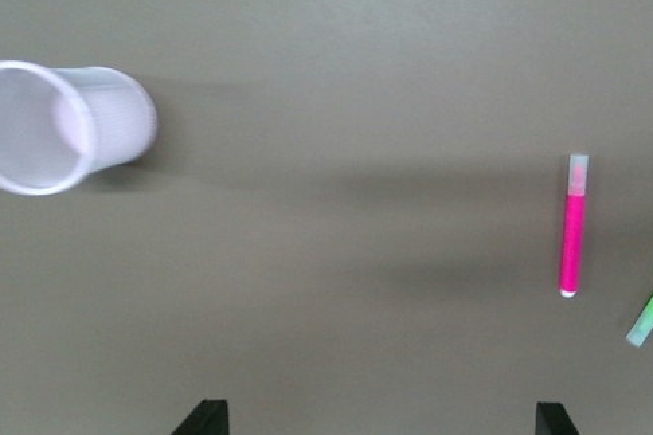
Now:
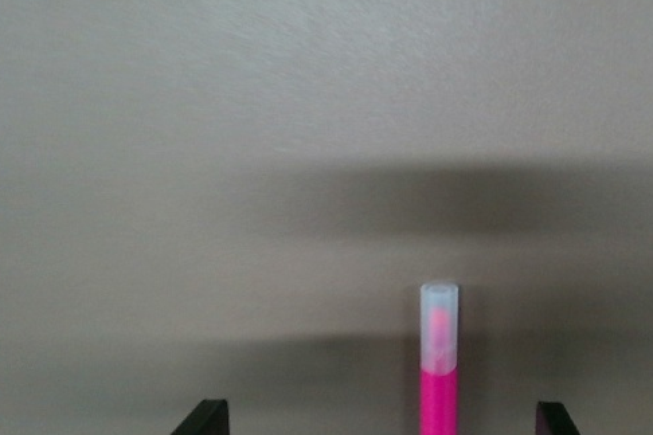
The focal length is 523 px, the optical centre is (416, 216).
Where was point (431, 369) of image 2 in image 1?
[574, 194]
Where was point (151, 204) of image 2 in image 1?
[444, 113]
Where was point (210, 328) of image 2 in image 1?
[465, 176]
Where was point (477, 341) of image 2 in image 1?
[594, 182]
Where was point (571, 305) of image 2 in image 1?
[640, 163]
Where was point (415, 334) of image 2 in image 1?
[565, 179]
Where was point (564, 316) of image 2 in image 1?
[637, 169]
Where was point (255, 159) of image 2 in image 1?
[496, 91]
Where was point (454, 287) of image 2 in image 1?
[585, 154]
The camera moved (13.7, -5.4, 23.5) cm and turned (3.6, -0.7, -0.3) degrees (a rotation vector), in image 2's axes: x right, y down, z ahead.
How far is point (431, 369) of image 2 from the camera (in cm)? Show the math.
Same point in image 1: (574, 194)
Lens distortion: small
Corrected for the turn = (574, 194) rotated by (-3.6, 0.7, 0.3) degrees = (581, 228)
Shift in x = 581 − 431 = 150 px
Pixels from centre = 581 − 416 = 165 px
Depth = (focal length × move right − pixels from centre × move ahead) ÷ shift = (523 × 13.7 − 165 × 23.5) ÷ 150 = (7165.1 − 3877.5) ÷ 150 = 3287.6 ÷ 150 = 21.9 cm
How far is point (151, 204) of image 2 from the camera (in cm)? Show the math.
Same point in image 1: (444, 113)
Lens distortion: small
Corrected for the turn = (444, 113) rotated by (-3.6, 0.7, 0.3) degrees = (451, 147)
Shift in x = 451 − 151 = 300 px
Pixels from centre = 451 − 416 = 35 px
Depth = (focal length × move right − pixels from centre × move ahead) ÷ shift = (523 × 13.7 − 35 × 23.5) ÷ 300 = (7165.1 − 822.5) ÷ 300 = 6342.6 ÷ 300 = 21.1 cm
